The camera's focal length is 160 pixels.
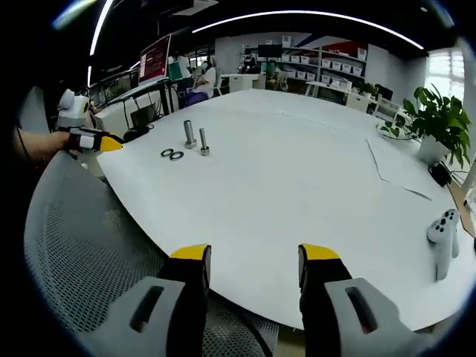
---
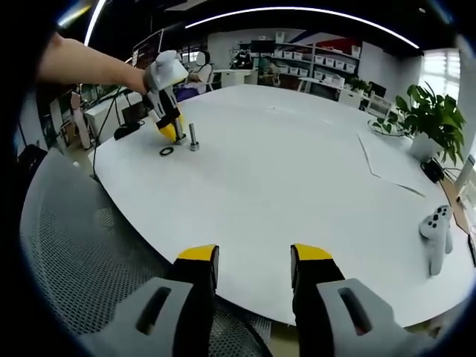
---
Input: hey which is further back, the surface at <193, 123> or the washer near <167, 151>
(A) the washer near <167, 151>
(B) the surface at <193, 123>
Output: B
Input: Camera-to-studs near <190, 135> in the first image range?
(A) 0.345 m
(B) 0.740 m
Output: A
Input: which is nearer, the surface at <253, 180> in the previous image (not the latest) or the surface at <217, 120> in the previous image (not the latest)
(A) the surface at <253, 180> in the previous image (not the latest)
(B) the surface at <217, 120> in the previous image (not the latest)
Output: A
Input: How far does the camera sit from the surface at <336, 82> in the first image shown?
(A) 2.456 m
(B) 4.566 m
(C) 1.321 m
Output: A
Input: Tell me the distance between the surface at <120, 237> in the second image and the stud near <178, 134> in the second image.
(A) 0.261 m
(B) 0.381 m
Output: A
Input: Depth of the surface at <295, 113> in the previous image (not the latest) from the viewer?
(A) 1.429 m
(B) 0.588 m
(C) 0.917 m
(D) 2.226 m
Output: B
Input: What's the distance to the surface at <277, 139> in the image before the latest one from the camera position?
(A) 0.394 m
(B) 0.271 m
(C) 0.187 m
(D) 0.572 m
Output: A
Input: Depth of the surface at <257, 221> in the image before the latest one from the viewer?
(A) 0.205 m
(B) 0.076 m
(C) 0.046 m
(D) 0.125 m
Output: A
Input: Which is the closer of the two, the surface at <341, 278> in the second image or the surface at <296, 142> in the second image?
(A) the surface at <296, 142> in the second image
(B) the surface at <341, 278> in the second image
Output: B
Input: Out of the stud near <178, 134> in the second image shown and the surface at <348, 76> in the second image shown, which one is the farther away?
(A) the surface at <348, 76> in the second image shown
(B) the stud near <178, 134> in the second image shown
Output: A
